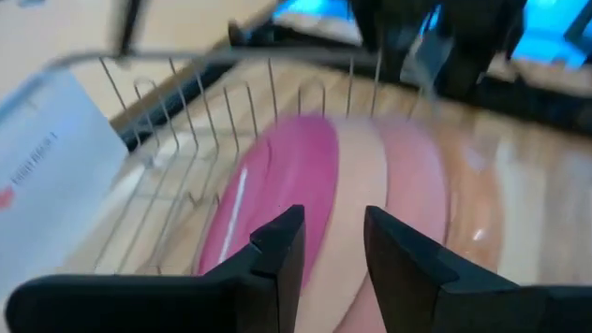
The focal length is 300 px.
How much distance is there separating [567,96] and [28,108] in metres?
0.626

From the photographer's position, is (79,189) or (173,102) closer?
(79,189)

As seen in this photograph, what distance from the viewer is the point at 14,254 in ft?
0.676

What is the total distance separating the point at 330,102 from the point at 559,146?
0.306 meters

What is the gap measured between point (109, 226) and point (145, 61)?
14.60 inches

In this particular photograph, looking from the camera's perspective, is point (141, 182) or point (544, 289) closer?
point (544, 289)

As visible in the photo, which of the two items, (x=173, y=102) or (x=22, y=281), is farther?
(x=173, y=102)

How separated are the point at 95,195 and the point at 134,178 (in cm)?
11.5

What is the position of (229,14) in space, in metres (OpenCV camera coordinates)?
(-0.153, -0.352, 0.698)

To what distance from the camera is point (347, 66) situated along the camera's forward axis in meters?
0.517

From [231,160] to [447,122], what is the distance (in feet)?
0.993

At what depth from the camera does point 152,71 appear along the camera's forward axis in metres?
0.559

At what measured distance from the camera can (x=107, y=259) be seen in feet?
1.035

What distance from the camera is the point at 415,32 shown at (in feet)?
0.733

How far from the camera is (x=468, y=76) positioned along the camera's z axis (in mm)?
415

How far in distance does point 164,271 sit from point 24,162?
0.499 feet

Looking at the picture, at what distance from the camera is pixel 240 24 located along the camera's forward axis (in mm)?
658

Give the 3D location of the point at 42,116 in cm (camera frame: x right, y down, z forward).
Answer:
(-21.3, -4.2, 25.4)

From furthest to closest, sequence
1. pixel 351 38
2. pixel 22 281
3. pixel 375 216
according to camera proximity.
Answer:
pixel 351 38, pixel 22 281, pixel 375 216

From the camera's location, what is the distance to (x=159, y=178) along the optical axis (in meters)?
0.382

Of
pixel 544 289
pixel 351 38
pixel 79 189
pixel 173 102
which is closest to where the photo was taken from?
pixel 544 289

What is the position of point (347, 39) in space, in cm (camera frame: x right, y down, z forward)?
(9.8, -23.9, 57.0)

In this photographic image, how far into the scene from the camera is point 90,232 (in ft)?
1.112
